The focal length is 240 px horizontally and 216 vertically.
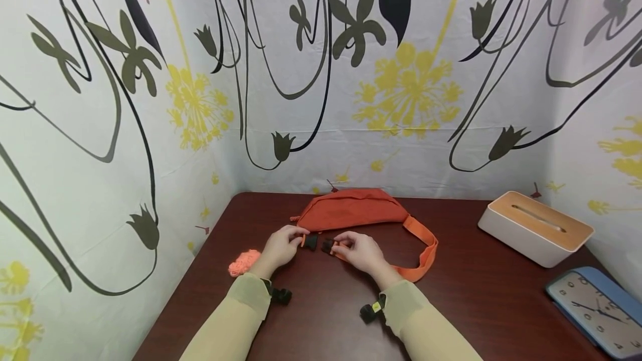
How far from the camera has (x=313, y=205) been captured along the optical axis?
0.719 meters

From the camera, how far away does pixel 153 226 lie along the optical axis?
49.8 centimetres

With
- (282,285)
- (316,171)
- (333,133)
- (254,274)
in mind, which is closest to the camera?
(254,274)

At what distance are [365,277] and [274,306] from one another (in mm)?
221

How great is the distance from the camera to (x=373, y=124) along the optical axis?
624mm

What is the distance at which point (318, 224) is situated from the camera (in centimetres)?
67.4

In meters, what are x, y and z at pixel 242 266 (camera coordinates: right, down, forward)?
(-0.178, 0.233, 0.580)

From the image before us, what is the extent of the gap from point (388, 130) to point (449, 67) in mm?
195

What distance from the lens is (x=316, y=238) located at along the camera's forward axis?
652 mm

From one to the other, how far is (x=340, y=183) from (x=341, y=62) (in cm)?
39.6

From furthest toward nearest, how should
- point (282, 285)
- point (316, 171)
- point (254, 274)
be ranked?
1. point (316, 171)
2. point (282, 285)
3. point (254, 274)

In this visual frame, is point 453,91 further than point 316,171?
No

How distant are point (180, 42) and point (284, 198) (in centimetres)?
54.9

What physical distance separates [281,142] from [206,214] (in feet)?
1.035

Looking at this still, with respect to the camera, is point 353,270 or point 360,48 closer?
point 360,48

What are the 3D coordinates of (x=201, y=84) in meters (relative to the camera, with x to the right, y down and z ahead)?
(-0.304, -0.280, 0.635)

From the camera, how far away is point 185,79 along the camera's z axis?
586mm

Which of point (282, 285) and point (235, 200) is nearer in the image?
point (282, 285)

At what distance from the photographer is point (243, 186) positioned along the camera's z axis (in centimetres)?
84.7

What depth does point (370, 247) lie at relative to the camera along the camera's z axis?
558 mm

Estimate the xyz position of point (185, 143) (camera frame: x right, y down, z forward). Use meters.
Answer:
(-0.316, -0.097, 0.580)

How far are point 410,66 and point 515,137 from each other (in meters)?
0.352

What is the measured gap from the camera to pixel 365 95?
0.581m
